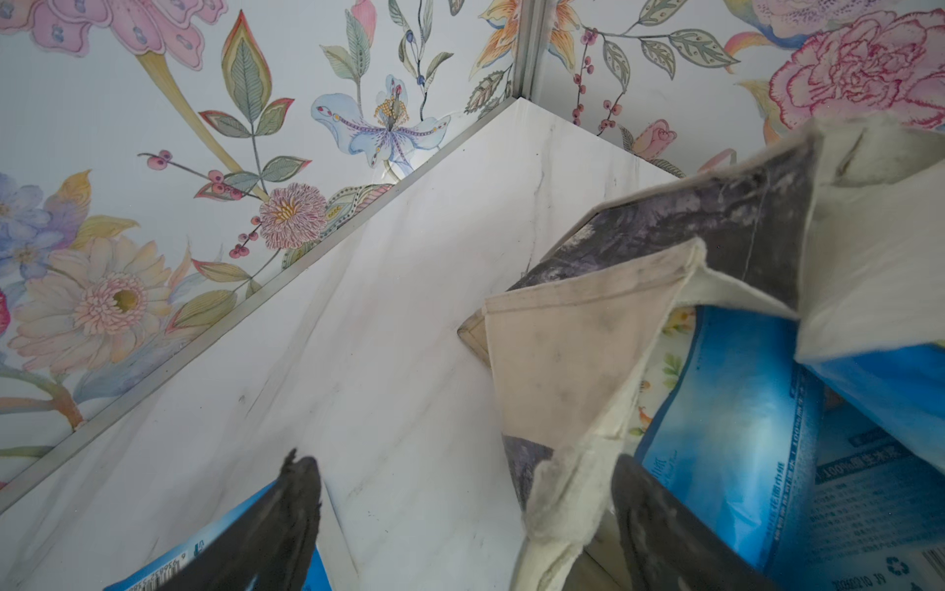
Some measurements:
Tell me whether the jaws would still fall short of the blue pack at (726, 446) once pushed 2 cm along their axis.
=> yes
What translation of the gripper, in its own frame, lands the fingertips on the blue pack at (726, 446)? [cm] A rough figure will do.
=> 12 to the right, 5 down and 5 forward
